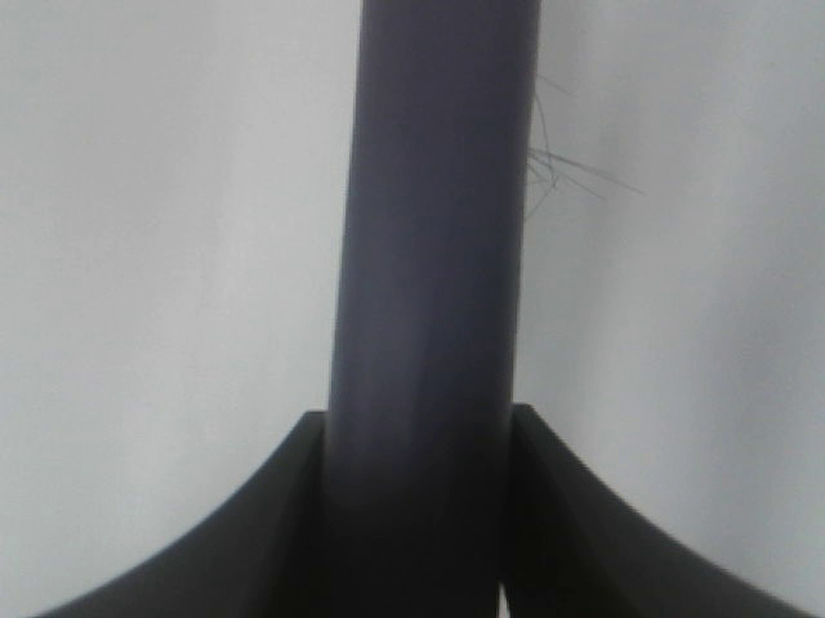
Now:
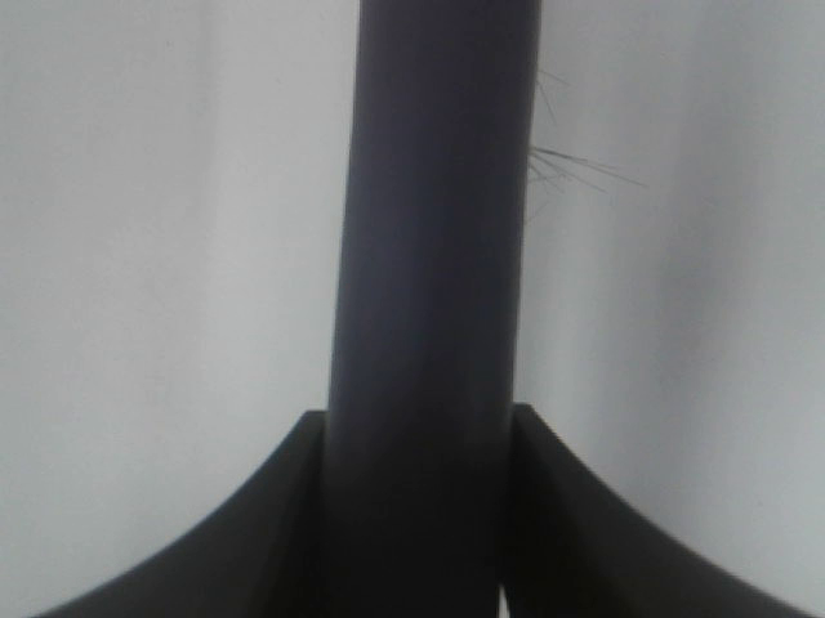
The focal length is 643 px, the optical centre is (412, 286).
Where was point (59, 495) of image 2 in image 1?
[272, 438]
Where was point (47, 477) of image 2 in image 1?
[264, 419]
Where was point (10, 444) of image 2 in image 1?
[238, 384]
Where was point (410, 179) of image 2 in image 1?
moved
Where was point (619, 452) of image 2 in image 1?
[807, 484]
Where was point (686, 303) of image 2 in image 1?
out of view
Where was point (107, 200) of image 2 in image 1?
hidden
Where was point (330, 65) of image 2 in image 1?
[582, 70]
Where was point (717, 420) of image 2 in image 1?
out of view
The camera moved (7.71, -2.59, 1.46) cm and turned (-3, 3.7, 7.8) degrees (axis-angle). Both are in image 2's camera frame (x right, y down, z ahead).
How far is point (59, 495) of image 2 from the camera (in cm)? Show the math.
Same point in image 1: (272, 438)
Lens distortion: small
Without the rotation = (272, 438) rotated by (3, -3.7, -7.8) degrees = (250, 425)
Parallax in x = 250 - 59 = 191 px
Pixels from centre = 250 - 412 = -162 px
Depth = (focal length × move right - pixels from centre × move ahead) / parallax = (643 × 7.71 - (-162) × 1.46) / 191 = (4957.53 - (-236.52)) / 191 = 5194.05 / 191 = 27.2 cm
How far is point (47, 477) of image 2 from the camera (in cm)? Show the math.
Same point in image 1: (264, 419)
Lens distortion: small
Without the rotation = (264, 419) rotated by (3, -3.7, -7.8) degrees = (239, 408)
Parallax in x = 239 - 47 = 192 px
Pixels from centre = 239 - 412 = -173 px
Depth = (focal length × move right - pixels from centre × move ahead) / parallax = (643 × 7.71 - (-173) × 1.46) / 192 = (4957.53 - (-252.58)) / 192 = 5210.11 / 192 = 27.1 cm
